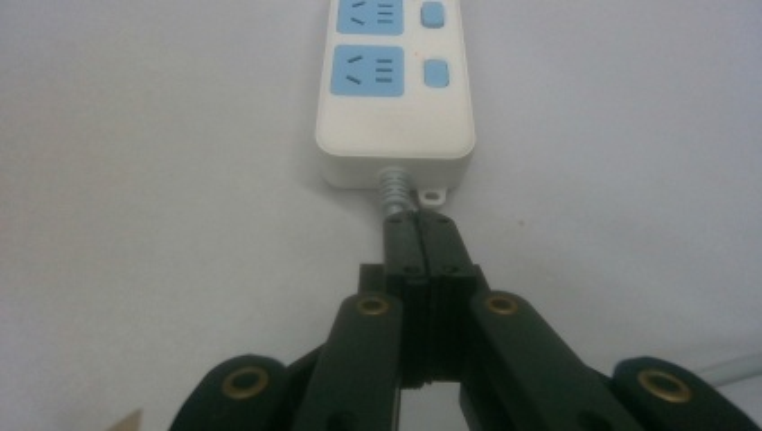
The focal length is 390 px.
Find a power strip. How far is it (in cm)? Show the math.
Pixel: (396, 112)
Edge pixels: (318, 104), (469, 104)
Size in pixels = 469 − 318 = 151 px
Actual size ≈ 6.9 cm
Depth = focal length × actual size / size in pixels = 390 × 6.9 / 151 = 17.8 cm
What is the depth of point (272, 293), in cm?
16.7
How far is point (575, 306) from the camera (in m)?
0.168
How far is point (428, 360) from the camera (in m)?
0.082
